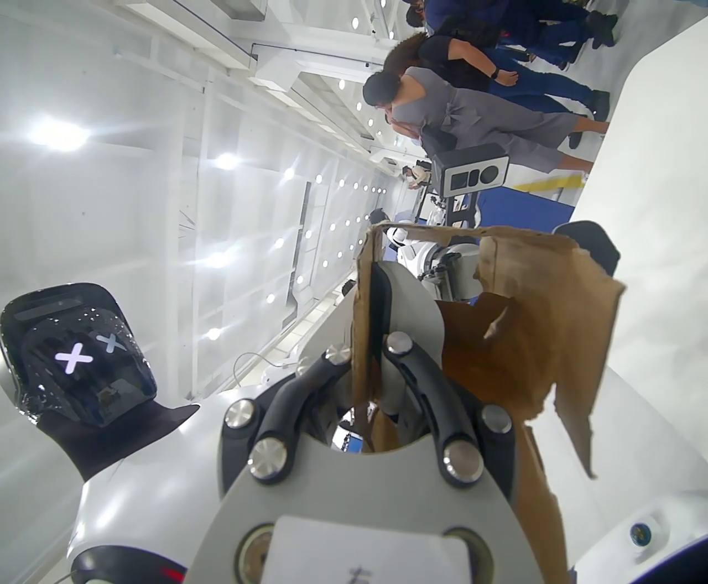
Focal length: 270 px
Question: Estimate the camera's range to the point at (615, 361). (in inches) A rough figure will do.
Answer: 16 inches

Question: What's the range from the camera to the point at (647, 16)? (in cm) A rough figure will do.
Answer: 140 centimeters

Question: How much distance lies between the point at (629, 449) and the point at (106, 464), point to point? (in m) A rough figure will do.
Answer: 0.67 meters

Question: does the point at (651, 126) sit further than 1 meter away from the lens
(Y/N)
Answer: N

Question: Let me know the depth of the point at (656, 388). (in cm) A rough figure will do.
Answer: 32 centimeters

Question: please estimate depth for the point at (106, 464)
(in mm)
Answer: 279 millimeters

